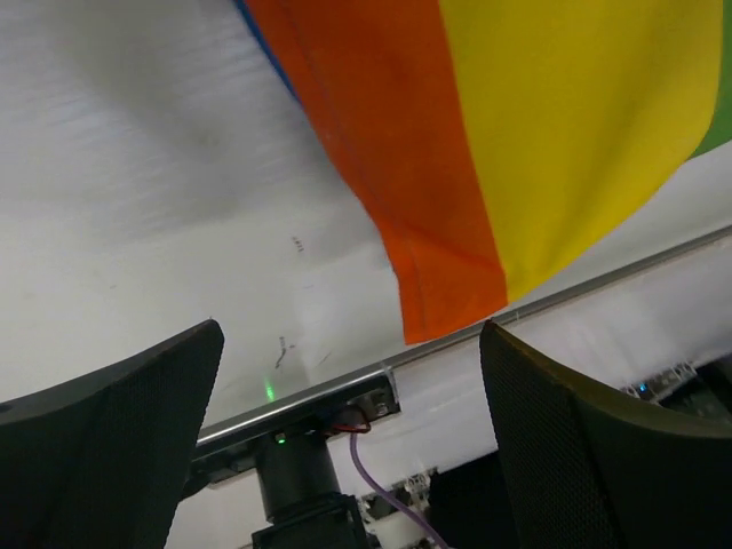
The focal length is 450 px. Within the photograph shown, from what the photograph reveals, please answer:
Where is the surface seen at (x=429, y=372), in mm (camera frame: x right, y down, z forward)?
(56, 83, 399)

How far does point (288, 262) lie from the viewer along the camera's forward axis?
0.731 ft

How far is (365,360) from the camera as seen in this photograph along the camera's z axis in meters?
0.35

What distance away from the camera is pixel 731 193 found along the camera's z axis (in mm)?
333

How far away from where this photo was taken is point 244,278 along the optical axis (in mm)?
221

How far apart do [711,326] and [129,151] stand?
0.79 meters

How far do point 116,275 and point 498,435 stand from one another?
164 mm

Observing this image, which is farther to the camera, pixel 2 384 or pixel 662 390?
pixel 662 390

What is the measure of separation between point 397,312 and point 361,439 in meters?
0.25

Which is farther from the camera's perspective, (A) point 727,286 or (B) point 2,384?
(A) point 727,286

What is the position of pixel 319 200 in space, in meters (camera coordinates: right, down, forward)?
(-0.020, -0.034, 0.197)

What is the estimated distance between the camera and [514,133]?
18.5cm

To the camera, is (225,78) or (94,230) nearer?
(225,78)

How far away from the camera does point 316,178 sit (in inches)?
7.36

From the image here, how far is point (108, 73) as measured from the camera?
0.423 feet

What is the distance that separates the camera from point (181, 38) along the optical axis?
0.13 m

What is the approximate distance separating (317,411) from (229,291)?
184mm

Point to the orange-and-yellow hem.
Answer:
(504,170)
